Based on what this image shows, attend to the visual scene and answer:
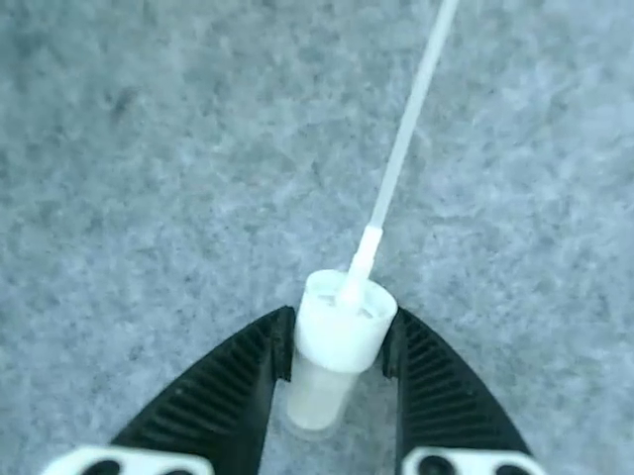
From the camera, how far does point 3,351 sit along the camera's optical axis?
14.2 centimetres

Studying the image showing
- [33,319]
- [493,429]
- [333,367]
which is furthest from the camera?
[33,319]

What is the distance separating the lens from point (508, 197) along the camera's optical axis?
0.353 ft

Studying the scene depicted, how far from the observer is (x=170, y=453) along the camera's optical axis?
77 mm

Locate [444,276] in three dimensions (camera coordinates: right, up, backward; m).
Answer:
(0.030, -0.010, -0.115)

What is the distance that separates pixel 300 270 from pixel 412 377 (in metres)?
0.041

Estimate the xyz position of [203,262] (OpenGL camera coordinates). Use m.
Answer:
(-0.034, -0.007, -0.123)

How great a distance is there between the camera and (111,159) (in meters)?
0.118

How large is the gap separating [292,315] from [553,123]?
7.9 centimetres

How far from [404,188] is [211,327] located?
0.067m

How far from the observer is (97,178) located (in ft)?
0.395

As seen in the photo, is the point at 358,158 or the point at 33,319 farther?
the point at 33,319

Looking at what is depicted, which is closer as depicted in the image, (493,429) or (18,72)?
(493,429)

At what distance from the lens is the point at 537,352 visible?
118 mm

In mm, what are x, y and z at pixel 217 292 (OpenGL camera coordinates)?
(-31, -15, -125)

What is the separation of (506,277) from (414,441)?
0.051 metres

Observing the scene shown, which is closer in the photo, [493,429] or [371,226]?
[493,429]

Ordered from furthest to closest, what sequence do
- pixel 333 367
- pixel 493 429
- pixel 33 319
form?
pixel 33 319 > pixel 333 367 > pixel 493 429

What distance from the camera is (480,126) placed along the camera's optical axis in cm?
10.4

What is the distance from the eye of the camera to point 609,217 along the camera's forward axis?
0.106 m

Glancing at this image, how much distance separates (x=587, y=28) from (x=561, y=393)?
0.297ft

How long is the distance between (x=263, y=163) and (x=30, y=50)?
0.066 m

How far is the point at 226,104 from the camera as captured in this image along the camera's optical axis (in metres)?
0.110
